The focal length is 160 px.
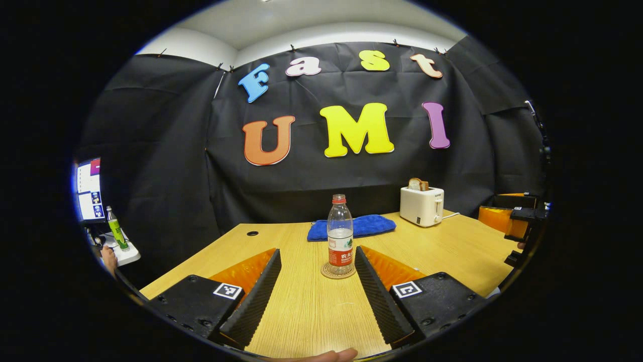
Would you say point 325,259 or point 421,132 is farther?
point 421,132

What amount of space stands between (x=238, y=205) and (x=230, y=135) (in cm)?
41.5

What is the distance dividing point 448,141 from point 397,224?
1.813 feet

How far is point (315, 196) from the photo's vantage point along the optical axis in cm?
70.9

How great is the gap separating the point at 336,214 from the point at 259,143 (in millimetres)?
599

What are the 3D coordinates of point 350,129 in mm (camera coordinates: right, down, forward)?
(137, -273, 679)

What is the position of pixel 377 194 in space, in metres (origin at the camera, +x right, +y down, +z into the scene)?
(0.258, 0.063, 0.694)

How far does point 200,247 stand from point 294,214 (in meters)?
0.540

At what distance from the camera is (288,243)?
0.498 metres

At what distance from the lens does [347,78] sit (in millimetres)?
667

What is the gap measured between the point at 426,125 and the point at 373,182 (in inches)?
16.93

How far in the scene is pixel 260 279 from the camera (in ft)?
0.294

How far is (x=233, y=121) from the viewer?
70.6cm

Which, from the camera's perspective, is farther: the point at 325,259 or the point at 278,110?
the point at 278,110

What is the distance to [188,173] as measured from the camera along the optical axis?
0.562 metres

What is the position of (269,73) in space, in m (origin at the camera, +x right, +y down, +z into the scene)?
(-0.312, -0.756, 0.717)

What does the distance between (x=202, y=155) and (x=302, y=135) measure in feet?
1.749

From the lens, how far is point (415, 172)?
0.660 meters

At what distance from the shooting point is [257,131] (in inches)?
28.25

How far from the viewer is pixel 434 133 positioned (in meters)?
0.603
